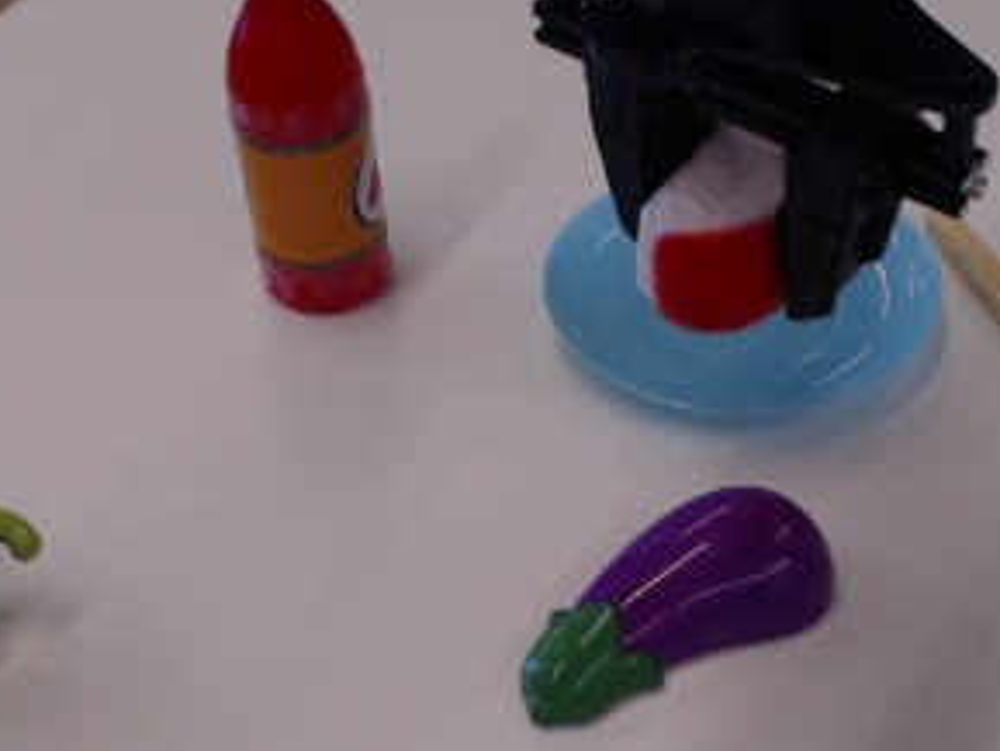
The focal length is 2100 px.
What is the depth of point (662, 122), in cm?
44.0
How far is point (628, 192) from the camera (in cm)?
44.4
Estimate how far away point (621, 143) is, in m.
0.432
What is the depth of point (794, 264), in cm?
42.6
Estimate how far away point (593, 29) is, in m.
0.421
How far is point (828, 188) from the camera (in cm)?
40.2
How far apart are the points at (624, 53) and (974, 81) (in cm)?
7.3
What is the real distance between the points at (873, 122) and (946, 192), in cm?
1.9
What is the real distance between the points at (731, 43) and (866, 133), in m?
0.031
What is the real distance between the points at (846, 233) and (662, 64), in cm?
5.1
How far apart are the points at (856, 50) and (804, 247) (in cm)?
4.3
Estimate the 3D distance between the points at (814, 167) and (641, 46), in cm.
4.9
